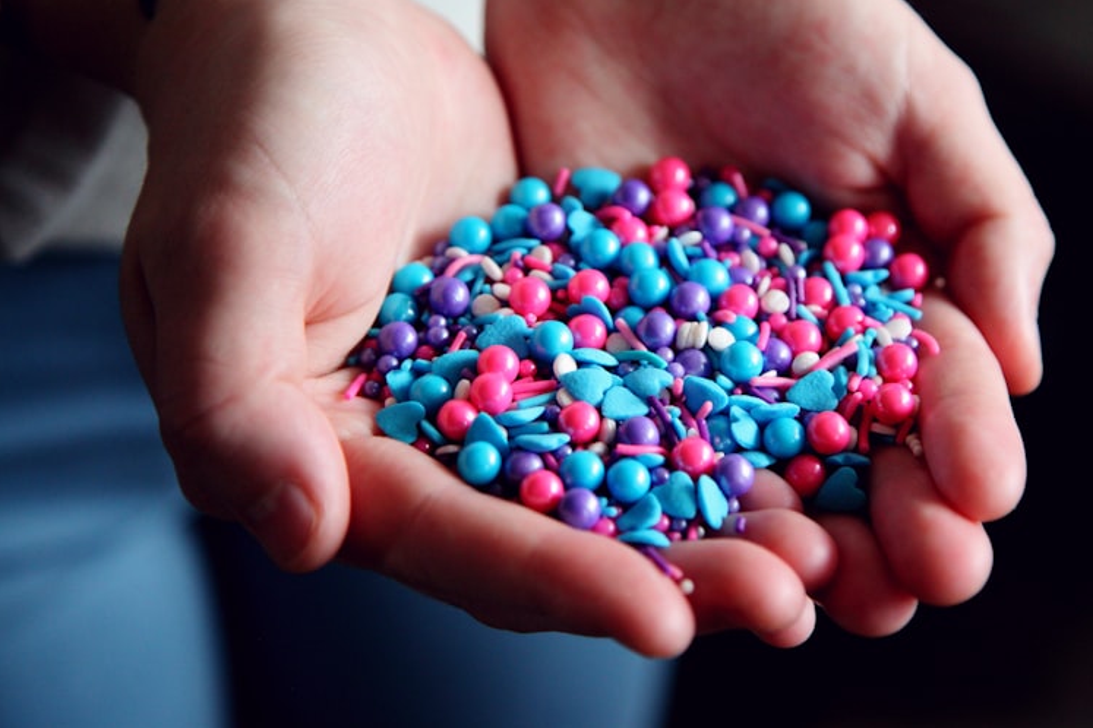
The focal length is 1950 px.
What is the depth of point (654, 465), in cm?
33.1
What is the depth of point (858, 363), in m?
0.35
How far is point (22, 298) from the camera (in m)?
0.40
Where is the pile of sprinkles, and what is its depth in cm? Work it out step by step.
Pixel: (654, 351)
Endpoints: (351, 360), (935, 342)
Size in the image = sqrt((935 - 351)^2 + (360 - 342)^2) = 584 px
Real size ≈ 10.5 cm
Depth = focal length * real size / size in the image = 1950 * 10.5 / 584 = 35.1 cm
